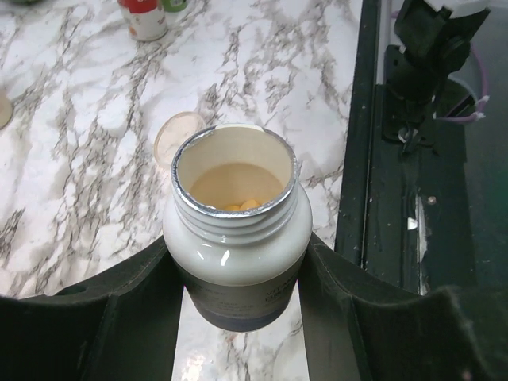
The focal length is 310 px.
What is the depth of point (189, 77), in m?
0.48
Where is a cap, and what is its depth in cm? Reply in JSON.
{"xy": [173, 138], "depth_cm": 42.2}
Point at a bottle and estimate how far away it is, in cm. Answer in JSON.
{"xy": [239, 258], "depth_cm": 9.0}
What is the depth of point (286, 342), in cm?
31.4
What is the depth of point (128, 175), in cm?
40.1
